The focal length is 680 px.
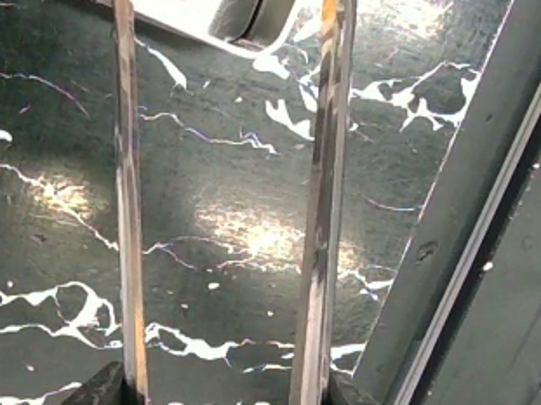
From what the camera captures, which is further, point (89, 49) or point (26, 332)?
point (26, 332)

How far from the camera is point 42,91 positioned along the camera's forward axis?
0.823ft

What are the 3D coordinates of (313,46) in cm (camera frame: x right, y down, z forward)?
(1.6, -6.0, 27.3)

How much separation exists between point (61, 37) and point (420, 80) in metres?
0.142

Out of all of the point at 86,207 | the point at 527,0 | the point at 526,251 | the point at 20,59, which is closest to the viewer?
the point at 20,59

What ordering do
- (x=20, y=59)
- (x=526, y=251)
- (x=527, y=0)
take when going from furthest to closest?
(x=526, y=251)
(x=527, y=0)
(x=20, y=59)

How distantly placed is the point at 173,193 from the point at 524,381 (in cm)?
21.0

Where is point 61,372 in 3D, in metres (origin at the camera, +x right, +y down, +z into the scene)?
(-0.090, 0.073, 0.283)

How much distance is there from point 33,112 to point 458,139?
17.5cm

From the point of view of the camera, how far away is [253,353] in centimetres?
30.6

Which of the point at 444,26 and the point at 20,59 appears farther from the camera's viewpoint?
the point at 444,26

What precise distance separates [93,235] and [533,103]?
0.197 metres

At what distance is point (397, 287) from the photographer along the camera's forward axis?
31.6cm

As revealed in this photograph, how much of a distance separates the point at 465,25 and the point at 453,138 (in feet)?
0.149

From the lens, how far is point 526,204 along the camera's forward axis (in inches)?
12.55

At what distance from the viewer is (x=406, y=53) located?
284 millimetres

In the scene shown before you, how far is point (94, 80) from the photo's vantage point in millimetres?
255

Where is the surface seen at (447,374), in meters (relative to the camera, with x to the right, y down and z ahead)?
(0.089, 0.086, 0.336)

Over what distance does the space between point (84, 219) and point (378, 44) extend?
0.444 feet

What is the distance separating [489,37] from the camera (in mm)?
291

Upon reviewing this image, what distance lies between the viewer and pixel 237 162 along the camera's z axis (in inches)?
10.95

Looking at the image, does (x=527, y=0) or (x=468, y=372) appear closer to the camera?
(x=527, y=0)

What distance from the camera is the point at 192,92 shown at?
26.5cm
